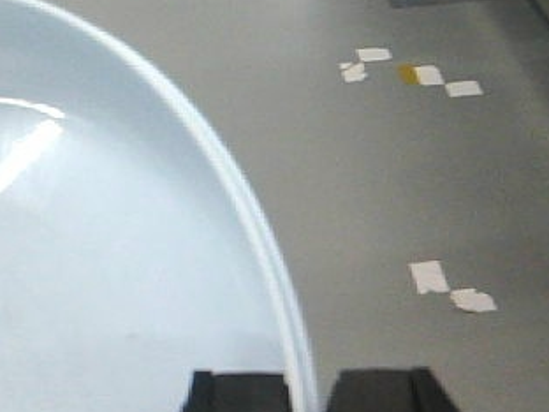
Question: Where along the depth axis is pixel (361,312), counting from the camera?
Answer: Around 137.3 cm.

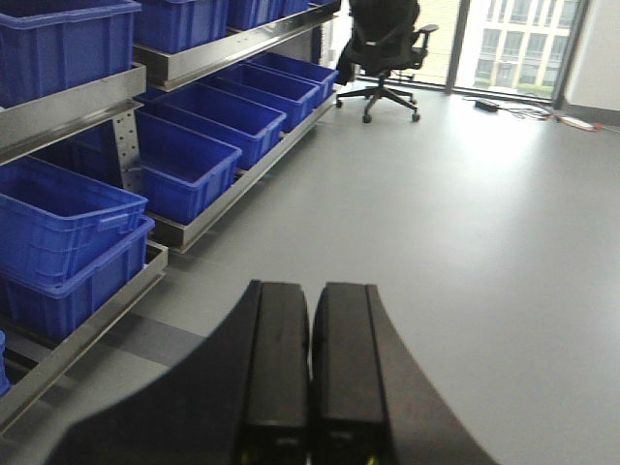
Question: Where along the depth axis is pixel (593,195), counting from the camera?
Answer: Around 231.3 cm.

